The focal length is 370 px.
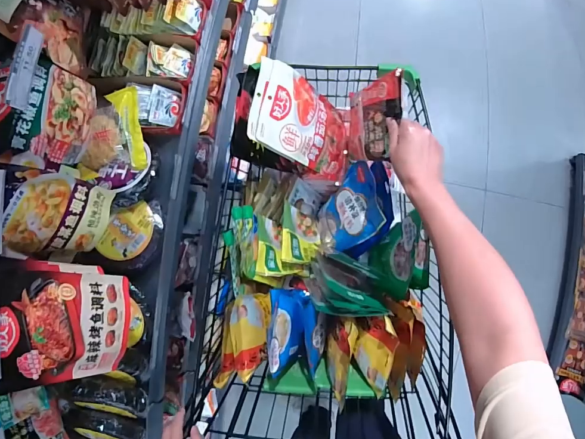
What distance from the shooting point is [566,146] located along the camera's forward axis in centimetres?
140.4

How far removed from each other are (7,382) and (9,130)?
39.1 cm

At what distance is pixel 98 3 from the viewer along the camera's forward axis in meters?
0.624

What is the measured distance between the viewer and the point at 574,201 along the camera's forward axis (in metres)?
1.273

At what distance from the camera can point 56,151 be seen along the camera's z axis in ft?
1.794

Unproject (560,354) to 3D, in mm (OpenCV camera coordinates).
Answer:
(1172, 573, 1193)

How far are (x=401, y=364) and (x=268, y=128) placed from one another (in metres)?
0.510

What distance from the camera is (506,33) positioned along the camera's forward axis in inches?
57.40

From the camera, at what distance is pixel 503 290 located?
0.317m

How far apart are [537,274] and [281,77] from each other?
1.392 m

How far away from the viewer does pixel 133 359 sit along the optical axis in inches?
29.25

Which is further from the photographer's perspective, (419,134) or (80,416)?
(80,416)

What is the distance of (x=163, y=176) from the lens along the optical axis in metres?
0.808

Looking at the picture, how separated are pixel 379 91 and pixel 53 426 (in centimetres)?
96.7

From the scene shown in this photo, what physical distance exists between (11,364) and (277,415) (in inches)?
41.68

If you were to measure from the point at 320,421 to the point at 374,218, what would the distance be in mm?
810

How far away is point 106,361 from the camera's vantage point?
532mm

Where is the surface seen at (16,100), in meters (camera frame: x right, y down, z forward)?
(-0.316, -0.141, 0.319)

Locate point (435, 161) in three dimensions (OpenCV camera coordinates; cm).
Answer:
(20.8, -8.4, 50.0)
